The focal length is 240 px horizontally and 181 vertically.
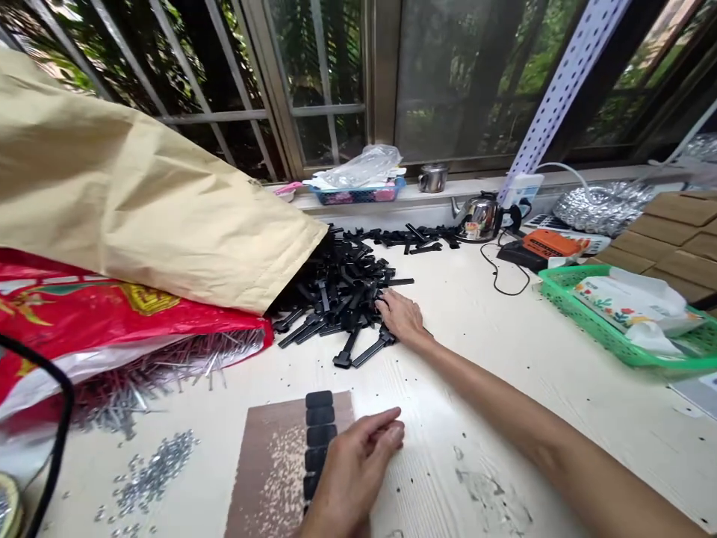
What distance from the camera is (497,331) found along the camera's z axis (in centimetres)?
46.2

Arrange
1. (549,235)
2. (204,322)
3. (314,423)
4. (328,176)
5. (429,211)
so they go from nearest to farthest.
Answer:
1. (314,423)
2. (204,322)
3. (549,235)
4. (328,176)
5. (429,211)

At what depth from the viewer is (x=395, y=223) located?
31.98 inches

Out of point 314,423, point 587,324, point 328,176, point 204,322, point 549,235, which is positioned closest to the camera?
point 314,423

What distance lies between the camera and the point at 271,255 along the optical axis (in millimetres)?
456

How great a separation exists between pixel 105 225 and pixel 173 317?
251 millimetres

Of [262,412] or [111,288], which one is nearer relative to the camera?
[262,412]

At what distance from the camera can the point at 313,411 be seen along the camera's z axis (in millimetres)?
340

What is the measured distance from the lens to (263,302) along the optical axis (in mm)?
433

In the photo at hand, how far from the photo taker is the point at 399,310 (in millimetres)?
440

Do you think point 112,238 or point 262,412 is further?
point 112,238

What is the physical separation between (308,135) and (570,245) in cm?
84.6

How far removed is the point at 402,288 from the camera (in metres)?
0.59

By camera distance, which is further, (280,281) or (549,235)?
(549,235)

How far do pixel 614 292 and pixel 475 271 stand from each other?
25.6 cm

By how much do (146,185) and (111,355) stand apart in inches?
14.32

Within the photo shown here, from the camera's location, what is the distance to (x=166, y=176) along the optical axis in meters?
0.42

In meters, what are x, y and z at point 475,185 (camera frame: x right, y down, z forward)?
(0.383, -0.366, 0.782)

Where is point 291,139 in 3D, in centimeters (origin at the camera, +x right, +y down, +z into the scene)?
(-20.6, -52.2, 71.9)

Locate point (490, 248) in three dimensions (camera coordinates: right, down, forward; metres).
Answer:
(0.402, -0.081, 0.727)

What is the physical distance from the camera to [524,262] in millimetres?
639

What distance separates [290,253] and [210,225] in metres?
0.15

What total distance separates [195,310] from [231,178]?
0.37 m
